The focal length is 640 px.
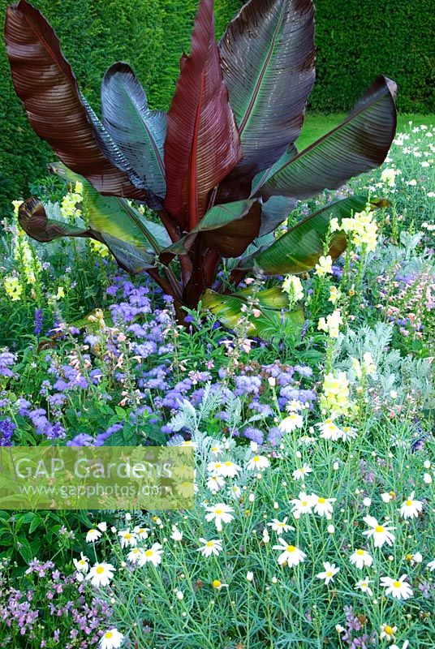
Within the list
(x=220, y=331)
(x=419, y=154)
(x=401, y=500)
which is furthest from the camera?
(x=419, y=154)

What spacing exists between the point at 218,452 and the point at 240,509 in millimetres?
229

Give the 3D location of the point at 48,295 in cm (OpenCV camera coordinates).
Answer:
(-78, -13, 295)

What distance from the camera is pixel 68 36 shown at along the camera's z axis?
5.89 meters

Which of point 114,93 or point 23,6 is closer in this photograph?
point 23,6

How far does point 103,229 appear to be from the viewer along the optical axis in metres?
3.51

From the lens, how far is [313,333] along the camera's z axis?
309cm

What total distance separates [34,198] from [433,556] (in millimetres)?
2557

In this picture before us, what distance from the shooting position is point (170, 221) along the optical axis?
3508 millimetres

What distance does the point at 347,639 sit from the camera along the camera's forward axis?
5.18ft

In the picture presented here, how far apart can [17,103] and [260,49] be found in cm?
289

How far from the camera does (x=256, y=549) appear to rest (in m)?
1.89

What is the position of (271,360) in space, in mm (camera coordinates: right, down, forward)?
(252, 169, 2980)

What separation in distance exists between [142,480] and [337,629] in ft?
2.92

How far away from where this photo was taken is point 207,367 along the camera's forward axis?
108 inches

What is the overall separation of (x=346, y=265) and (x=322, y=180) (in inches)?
18.3

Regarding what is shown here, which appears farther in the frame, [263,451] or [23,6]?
[23,6]

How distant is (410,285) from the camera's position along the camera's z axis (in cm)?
346

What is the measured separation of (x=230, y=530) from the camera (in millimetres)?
1892

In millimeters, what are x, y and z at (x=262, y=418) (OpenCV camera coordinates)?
(165, 343, 2334)

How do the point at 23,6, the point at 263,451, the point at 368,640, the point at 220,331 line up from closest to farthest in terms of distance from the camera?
1. the point at 368,640
2. the point at 263,451
3. the point at 23,6
4. the point at 220,331

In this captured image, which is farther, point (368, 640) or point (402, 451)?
point (402, 451)

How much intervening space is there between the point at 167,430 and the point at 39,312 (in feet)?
3.80
